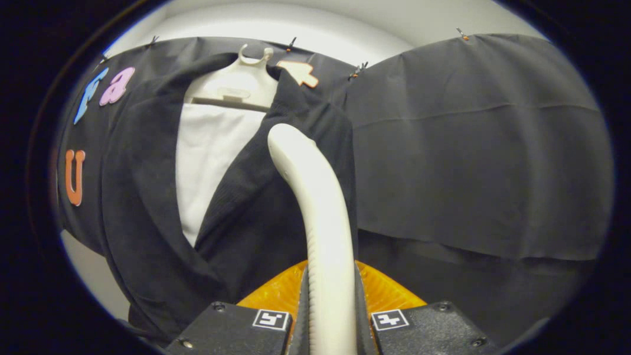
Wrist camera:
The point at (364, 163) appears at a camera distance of 60.2 cm.
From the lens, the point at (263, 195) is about 19.5 cm away.
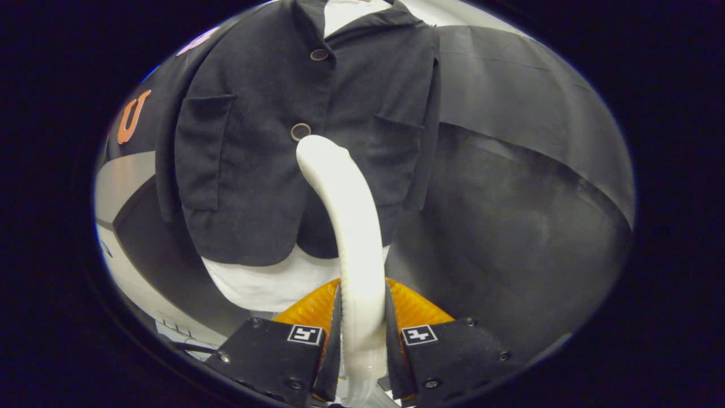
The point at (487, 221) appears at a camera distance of 41.1 cm.
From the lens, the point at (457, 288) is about 48.9 cm away.
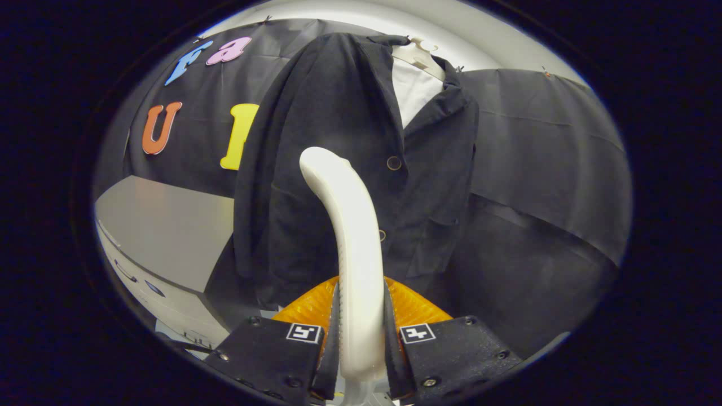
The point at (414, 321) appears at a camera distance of 7.4 cm.
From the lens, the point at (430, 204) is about 28.4 cm away.
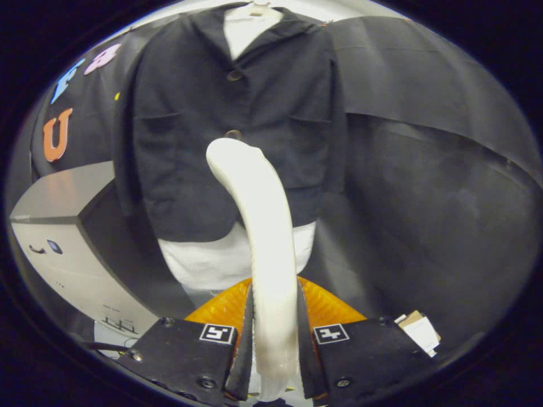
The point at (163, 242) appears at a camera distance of 29.0 cm.
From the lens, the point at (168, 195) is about 24.7 cm away.
